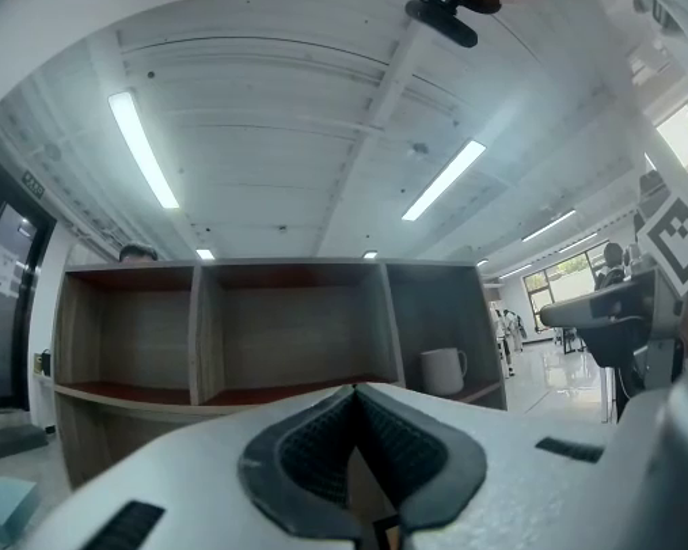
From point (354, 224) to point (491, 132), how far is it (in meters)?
2.249

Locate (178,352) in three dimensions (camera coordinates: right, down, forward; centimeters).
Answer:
(-33.6, 15.2, 33.5)

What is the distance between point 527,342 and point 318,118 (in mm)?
6869

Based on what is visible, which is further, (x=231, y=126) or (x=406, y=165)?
(x=406, y=165)

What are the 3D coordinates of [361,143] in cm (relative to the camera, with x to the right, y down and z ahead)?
(15.5, -121.1, 171.0)

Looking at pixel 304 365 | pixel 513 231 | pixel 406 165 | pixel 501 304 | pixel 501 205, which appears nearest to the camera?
pixel 304 365

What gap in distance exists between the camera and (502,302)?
523.8 centimetres

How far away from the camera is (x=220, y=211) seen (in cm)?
254.7

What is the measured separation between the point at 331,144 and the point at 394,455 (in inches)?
89.53

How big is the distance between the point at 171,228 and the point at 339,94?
296.0cm

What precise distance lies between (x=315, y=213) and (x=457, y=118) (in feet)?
6.955

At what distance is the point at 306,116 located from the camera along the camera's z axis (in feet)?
4.453

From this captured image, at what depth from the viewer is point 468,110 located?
148.1cm

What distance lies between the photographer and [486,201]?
272.7cm

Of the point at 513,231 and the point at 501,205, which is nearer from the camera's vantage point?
the point at 501,205

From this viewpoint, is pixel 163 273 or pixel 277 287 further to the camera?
pixel 277 287

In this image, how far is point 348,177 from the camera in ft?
6.851

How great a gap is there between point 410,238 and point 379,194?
1539 millimetres

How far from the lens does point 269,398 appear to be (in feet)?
0.909

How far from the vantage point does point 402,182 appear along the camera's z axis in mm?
2457

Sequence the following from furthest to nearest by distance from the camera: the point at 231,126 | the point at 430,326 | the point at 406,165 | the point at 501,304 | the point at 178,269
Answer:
the point at 501,304, the point at 406,165, the point at 231,126, the point at 430,326, the point at 178,269

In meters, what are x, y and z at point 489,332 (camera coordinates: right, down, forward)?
(0.326, 0.126, 0.392)

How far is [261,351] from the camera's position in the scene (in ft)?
1.259
